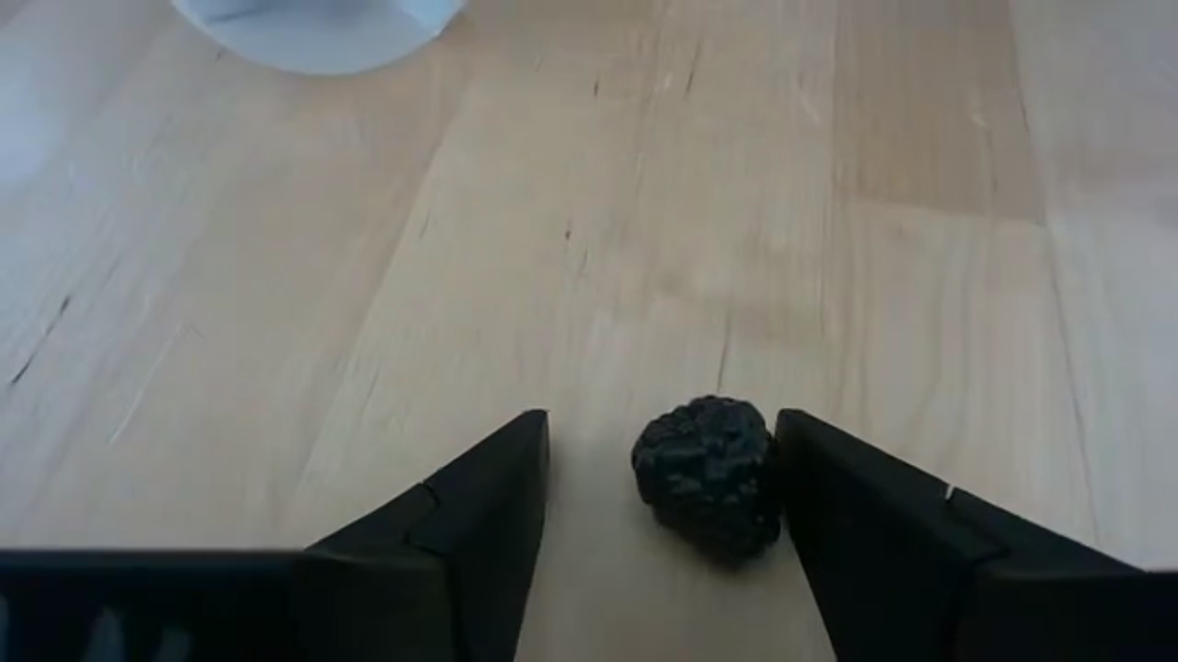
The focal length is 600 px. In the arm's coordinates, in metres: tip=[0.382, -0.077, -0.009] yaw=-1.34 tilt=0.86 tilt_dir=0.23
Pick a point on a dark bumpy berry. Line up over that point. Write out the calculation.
Dark bumpy berry: at (709, 471)
Spot straight below the gripper: (649, 441)
Offset right in the picture ≈ 0.007 m
Offset up in the picture ≈ -0.011 m
Picture right, in the arm's axes = (cos(yaw), sin(yaw)) = (cos(-1.34), sin(-1.34)) = (0.229, -0.973)
Picture up, in the arm's axes = (-sin(yaw), cos(yaw)) = (0.973, 0.229)
Move = offset right × picture right + offset up × picture up = 0.007 × (0.229, -0.973) + (-0.011) × (0.973, 0.229) = (-0.009, -0.009) m
Goal = tip + move = (0.382, -0.077) + (-0.009, -0.009) = (0.373, -0.086) m
Length of the move = √((-0.009)² + (-0.009)²) = 0.013 m
Lined up before moving (within 0.02 m)? 0.013 < 0.02, so yes
